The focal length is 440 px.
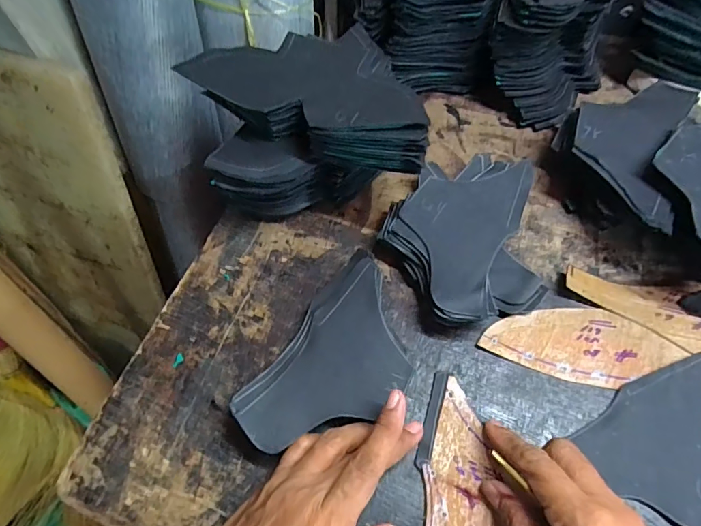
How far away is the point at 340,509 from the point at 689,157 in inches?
13.69

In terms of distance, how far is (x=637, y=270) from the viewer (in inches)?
14.10

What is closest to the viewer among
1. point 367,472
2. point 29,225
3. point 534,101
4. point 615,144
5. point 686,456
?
point 367,472

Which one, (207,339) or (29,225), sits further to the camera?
(29,225)

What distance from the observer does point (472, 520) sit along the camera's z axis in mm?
272

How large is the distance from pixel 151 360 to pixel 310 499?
0.559 feet

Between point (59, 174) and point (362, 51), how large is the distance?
1.171 ft

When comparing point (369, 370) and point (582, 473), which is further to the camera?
point (369, 370)

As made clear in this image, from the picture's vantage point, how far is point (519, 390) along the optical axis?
315 millimetres

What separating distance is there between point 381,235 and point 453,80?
21.5cm

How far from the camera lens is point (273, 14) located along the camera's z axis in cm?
41.4

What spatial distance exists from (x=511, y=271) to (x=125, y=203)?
39.5 cm

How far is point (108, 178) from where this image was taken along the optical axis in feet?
1.46

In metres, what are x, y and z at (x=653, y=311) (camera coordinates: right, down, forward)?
(0.233, 0.038, 0.336)

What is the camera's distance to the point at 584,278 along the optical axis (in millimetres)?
343

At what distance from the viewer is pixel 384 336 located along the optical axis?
1.022 feet

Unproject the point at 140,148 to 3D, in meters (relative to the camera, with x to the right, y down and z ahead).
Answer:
(-0.226, -0.123, 0.469)

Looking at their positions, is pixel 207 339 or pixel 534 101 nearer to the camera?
pixel 207 339

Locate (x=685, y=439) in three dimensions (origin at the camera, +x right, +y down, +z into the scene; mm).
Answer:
(220, 116, 287)

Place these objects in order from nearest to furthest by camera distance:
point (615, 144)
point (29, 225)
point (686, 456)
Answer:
1. point (686, 456)
2. point (615, 144)
3. point (29, 225)

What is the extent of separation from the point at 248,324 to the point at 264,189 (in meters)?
0.11

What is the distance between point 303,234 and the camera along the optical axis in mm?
388

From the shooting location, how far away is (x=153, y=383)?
32.7 cm
